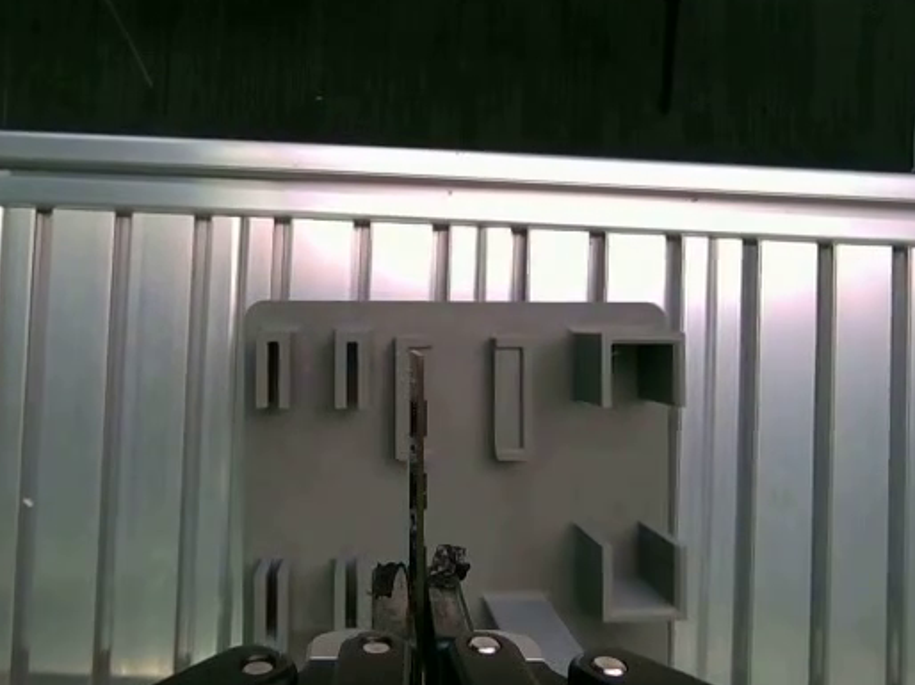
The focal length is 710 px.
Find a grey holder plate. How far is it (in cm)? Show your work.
Position in the image: (550, 447)
Opposite edges: (245, 477), (670, 481)
Span in pixels = sqrt((670 - 245)**2 + (481 - 477)**2) = 425 px
True span ~ 20.8 cm
Distance from the camera = focal length * true span / span in pixels = 710 * 20.8 / 425 = 34.7 cm
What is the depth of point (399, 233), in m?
0.352
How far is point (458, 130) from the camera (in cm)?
118.4
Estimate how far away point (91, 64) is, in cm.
118.1
